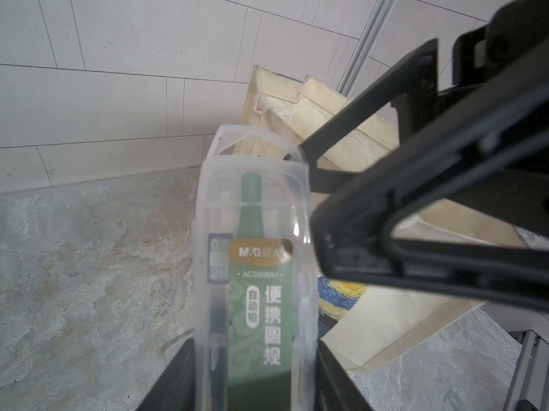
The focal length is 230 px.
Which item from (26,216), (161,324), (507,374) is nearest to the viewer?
(161,324)

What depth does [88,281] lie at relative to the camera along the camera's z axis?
0.317m

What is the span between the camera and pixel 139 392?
25.5cm

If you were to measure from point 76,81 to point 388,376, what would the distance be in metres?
0.695

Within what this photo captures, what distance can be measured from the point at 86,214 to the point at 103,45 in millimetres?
271

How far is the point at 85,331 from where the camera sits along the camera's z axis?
276 millimetres

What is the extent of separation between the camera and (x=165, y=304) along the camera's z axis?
33.2cm

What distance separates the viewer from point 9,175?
0.376 meters

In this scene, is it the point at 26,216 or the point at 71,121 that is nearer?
the point at 26,216

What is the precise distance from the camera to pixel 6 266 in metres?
0.291

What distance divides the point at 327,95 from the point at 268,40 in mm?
252

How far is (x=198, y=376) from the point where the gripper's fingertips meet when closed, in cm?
2.7

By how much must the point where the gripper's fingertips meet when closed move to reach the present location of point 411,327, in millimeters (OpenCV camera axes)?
(143, 59, 143)

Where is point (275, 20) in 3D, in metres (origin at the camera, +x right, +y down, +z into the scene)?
(-0.001, -0.369, 0.509)

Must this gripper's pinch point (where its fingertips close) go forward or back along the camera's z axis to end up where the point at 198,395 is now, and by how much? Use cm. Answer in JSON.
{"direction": "back", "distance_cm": 2.3}

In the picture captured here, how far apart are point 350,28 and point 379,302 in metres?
0.669

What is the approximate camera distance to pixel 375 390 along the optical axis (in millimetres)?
358

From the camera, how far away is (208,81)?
1.655 feet

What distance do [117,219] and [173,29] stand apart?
337 mm

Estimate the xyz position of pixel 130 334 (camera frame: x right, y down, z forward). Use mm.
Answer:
(-197, 166, 291)

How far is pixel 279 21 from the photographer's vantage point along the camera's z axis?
20.25 inches

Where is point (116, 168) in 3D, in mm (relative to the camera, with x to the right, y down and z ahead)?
(-347, -76, 478)

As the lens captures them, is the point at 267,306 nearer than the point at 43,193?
Yes

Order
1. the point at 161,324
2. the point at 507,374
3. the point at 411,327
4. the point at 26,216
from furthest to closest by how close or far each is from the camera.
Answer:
1. the point at 507,374
2. the point at 26,216
3. the point at 161,324
4. the point at 411,327

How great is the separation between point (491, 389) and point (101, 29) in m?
0.874

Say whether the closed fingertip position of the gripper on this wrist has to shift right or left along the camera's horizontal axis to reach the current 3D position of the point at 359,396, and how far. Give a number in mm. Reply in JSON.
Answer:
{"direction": "right", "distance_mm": 32}

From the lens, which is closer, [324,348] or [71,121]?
[324,348]
